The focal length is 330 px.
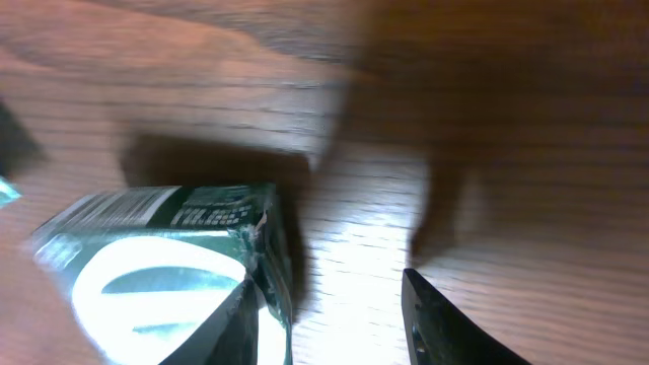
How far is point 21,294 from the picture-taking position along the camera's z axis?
16.8cm

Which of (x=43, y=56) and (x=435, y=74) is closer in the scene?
(x=435, y=74)

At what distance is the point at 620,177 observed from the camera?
0.08 meters

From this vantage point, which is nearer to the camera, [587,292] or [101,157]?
[587,292]

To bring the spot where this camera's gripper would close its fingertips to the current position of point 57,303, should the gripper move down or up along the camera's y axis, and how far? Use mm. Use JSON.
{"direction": "down", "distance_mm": 27}

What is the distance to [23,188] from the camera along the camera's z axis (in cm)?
13.1

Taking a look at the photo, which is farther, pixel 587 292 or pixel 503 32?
pixel 587 292

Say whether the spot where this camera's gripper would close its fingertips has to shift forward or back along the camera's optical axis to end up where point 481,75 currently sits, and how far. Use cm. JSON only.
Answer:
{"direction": "back", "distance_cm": 2.0}

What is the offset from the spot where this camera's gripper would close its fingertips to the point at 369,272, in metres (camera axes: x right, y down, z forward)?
(0.016, -0.005, 0.011)

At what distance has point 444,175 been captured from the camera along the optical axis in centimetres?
8.6

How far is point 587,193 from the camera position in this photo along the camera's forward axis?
0.08 meters

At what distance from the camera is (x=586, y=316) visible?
0.307 ft

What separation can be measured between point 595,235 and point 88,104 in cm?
15.2

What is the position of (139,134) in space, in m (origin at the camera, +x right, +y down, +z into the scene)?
(-0.059, -0.015, 0.105)

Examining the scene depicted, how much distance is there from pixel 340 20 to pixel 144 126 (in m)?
0.07

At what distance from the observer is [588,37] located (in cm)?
6.7

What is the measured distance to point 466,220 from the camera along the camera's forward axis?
90 mm

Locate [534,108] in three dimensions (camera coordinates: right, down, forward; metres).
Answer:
(0.049, -0.016, 0.075)

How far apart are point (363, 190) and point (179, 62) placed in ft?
0.20

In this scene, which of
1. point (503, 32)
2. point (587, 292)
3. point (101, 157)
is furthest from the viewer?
point (101, 157)

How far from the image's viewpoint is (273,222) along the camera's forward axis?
9.5 cm

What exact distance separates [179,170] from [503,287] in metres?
0.11

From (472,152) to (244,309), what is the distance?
0.222 ft

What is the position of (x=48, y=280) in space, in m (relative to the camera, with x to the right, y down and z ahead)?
(-0.131, 0.048, 0.156)

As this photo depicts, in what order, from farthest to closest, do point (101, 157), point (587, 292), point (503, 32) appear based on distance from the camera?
point (101, 157)
point (587, 292)
point (503, 32)

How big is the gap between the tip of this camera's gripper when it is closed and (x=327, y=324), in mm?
32
